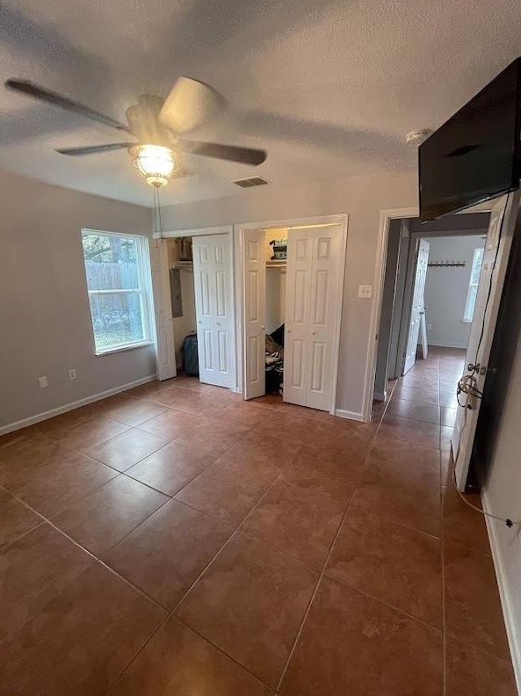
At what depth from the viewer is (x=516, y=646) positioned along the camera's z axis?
3.95 feet

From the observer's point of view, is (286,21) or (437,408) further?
(437,408)

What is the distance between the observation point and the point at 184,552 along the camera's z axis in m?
1.68

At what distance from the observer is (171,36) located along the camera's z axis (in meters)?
1.22

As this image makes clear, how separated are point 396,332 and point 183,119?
3.86m

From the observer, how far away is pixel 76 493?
7.03 feet

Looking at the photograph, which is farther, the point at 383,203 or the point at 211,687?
the point at 383,203

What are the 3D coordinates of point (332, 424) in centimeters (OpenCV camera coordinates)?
(77, 83, 318)

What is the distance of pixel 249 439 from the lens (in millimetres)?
2871

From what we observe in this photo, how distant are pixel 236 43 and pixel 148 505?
2547 mm

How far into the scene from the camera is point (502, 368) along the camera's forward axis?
2.18 metres

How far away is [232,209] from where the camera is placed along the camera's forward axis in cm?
355

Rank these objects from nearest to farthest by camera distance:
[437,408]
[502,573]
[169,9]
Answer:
[169,9] < [502,573] < [437,408]

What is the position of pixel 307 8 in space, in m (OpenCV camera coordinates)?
(0.17, -1.21, 1.10)

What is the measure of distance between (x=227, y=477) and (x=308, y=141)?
2.53 meters

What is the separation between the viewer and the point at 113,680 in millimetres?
1130

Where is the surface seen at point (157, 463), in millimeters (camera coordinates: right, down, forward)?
(-868, 979, 2498)

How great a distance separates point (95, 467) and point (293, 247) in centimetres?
286

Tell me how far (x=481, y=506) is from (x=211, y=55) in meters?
3.00

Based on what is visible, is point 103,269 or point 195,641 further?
point 103,269

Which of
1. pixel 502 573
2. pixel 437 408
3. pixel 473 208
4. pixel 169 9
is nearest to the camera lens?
pixel 169 9

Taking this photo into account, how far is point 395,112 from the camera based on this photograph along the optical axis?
1.75 metres

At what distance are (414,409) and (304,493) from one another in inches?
83.2
